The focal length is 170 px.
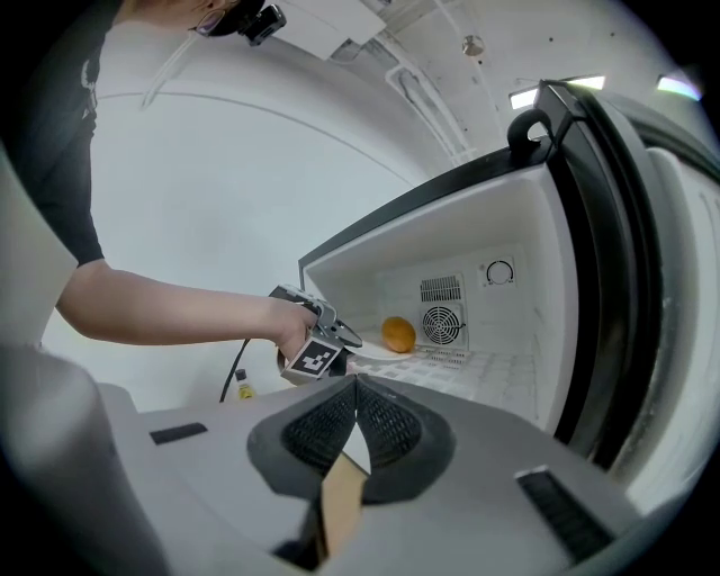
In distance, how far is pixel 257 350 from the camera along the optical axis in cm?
49.2

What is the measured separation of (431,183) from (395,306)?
319 mm

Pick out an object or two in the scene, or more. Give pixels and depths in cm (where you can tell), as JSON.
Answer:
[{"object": "fan grille", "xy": [441, 326], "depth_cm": 31.6}, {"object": "white plate", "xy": [378, 353]}, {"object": "orange", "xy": [396, 335]}]

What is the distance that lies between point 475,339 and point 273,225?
697 mm

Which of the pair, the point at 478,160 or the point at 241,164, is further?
the point at 241,164

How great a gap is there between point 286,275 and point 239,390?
415 mm

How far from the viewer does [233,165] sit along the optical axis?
463 millimetres

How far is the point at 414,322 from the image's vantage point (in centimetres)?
36.9

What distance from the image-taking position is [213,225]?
427 millimetres

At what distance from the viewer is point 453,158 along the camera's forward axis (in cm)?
165.5

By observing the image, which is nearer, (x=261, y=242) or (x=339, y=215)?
(x=261, y=242)

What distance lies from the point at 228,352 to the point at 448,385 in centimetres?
58.0

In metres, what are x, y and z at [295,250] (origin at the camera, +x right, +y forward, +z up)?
(-0.252, 0.628, 0.147)

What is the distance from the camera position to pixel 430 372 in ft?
0.732

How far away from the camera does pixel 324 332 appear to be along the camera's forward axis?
22.2cm

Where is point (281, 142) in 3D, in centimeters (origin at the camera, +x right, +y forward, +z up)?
(-36.1, 59.8, 67.2)

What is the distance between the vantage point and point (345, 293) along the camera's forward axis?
381 millimetres

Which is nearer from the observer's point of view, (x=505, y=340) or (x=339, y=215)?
(x=505, y=340)
